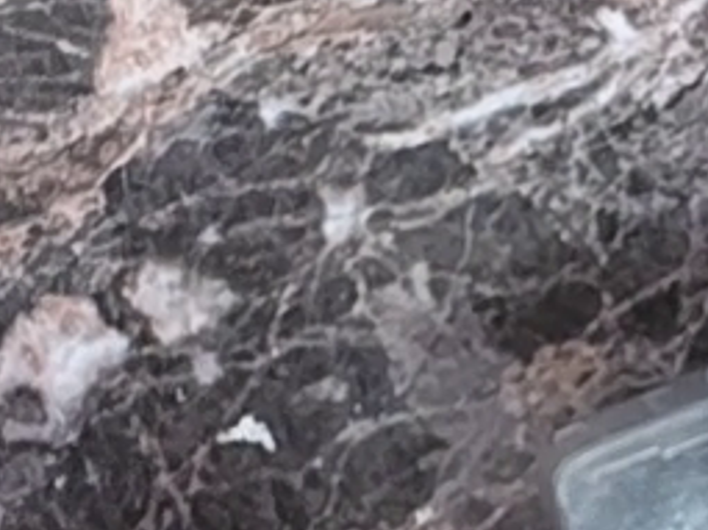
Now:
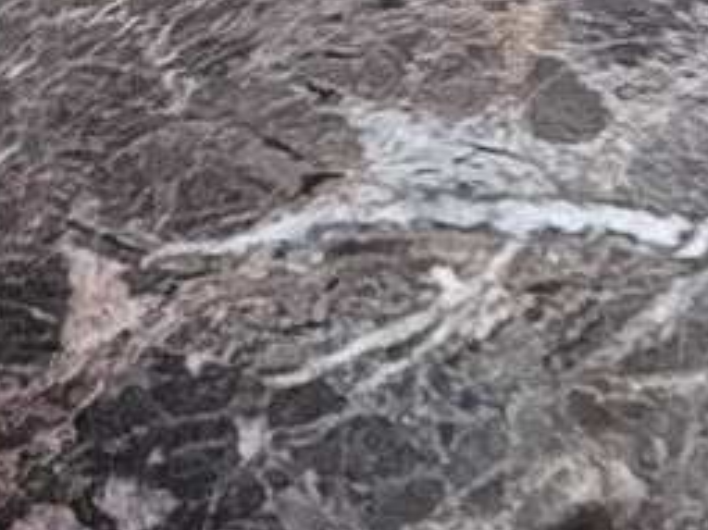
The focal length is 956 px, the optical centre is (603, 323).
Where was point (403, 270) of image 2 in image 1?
[561, 9]
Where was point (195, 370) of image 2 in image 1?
[272, 122]
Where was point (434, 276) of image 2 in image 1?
[601, 20]
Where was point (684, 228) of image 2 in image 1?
out of view
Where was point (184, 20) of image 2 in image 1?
out of view
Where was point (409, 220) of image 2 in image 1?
out of view
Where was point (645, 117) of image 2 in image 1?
out of view
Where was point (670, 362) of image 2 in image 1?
out of view
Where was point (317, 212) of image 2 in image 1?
out of view
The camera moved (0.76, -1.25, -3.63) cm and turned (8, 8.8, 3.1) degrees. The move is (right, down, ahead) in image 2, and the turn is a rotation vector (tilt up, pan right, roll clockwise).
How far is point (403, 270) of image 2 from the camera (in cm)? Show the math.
Same point in image 1: (561, 9)
Lens distortion: too large to triangulate
Estimated depth: about 14.6 cm
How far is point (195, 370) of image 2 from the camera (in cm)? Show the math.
Same point in image 1: (272, 122)
Lens distortion: too large to triangulate
Estimated depth: about 12.8 cm
